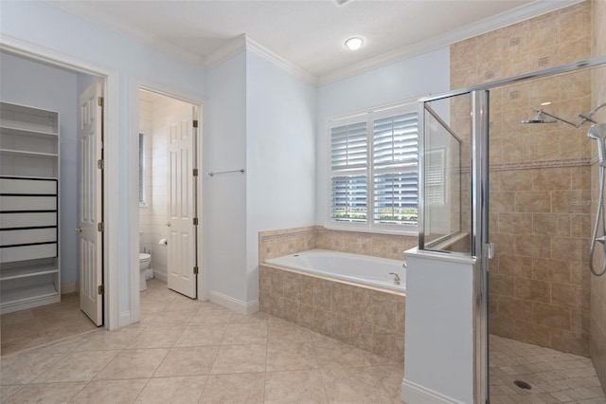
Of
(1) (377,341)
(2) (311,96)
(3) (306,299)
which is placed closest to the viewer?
(1) (377,341)

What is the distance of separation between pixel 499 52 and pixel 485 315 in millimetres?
2303

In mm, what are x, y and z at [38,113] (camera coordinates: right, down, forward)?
(-2960, -990, 3172)

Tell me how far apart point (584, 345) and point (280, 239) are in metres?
2.51

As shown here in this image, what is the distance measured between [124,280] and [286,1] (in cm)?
278

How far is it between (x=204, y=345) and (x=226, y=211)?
51.6 inches

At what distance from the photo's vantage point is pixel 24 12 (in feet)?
6.75

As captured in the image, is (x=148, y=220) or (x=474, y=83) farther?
(x=148, y=220)

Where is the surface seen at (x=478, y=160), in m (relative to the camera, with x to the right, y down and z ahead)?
(0.94, -0.22, 1.52)

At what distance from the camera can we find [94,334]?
2436 mm

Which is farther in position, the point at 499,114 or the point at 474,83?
the point at 474,83

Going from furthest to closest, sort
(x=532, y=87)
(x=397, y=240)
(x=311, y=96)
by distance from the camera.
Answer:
(x=311, y=96) > (x=397, y=240) > (x=532, y=87)

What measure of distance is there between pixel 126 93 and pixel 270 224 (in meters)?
1.85

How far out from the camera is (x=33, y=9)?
210cm

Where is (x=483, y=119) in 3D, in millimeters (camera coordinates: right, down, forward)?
(961, -436, 1511)

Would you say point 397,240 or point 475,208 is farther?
point 397,240

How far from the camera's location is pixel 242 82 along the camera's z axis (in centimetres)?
290

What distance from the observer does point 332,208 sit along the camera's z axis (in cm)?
367

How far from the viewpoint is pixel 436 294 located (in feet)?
5.15

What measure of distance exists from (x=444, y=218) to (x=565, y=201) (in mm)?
560

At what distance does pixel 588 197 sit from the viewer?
4.40 feet

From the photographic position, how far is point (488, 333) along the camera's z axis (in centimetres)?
150

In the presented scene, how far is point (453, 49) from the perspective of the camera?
2730mm
